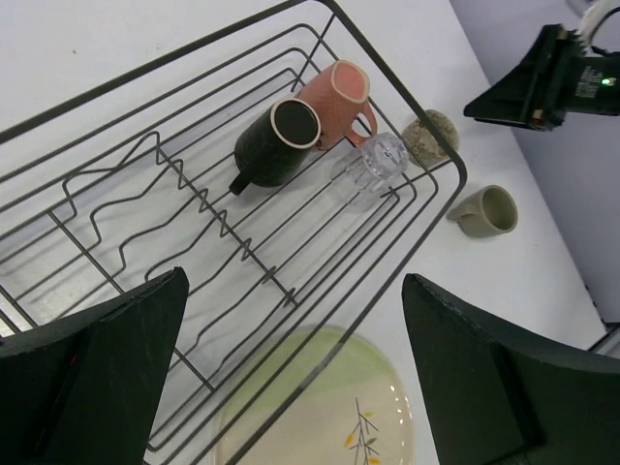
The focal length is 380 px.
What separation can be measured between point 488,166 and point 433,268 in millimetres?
218

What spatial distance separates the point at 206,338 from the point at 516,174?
21.39 inches

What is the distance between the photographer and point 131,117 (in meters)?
0.38

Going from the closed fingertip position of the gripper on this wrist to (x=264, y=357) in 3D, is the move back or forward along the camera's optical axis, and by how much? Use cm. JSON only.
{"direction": "forward", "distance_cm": 22.1}

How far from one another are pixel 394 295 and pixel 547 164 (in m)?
0.41

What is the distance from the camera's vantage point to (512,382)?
6.9 centimetres

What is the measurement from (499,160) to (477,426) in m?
0.61

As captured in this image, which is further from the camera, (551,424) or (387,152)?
(387,152)

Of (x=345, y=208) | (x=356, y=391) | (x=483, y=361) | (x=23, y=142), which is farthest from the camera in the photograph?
(x=345, y=208)

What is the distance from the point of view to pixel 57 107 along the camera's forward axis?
27.1 cm

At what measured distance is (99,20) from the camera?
396 mm

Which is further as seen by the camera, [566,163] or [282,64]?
[566,163]

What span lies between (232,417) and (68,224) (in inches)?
8.96

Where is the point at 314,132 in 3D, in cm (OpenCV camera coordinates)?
(0.5, -9.4, 34.9)

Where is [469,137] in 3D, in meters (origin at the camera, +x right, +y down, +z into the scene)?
(0.252, -0.153, 0.591)

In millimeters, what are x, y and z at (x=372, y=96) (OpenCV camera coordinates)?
(89, -194, 529)

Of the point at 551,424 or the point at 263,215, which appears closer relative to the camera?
the point at 551,424

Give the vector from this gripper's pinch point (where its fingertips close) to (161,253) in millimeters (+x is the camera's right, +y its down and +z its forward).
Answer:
(-134, 0, 209)

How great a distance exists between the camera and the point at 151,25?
41.9 centimetres

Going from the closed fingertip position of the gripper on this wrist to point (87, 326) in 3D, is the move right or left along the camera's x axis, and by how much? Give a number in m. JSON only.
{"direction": "left", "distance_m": 0.046}

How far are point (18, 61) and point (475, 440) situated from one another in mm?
462

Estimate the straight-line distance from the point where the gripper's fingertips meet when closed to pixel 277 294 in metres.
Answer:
0.25

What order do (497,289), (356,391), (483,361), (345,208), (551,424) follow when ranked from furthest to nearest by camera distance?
(497,289) → (345,208) → (356,391) → (483,361) → (551,424)

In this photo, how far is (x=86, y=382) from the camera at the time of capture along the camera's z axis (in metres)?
0.08

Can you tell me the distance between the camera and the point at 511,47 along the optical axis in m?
0.64

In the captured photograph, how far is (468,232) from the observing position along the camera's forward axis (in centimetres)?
52.6

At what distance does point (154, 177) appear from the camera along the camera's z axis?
37.5 cm
